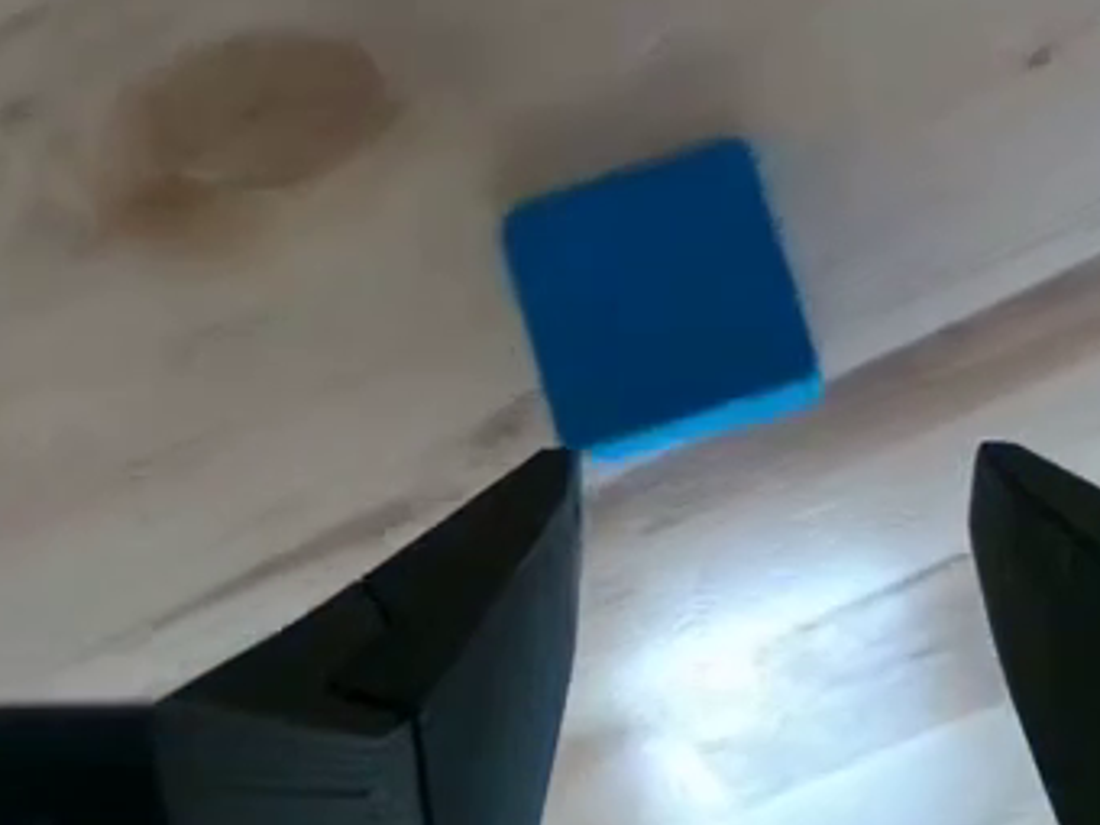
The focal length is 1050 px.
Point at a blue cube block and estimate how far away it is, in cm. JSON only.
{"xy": [651, 276], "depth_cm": 11.5}
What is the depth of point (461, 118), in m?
0.110
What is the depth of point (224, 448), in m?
0.130
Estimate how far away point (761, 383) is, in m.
0.113
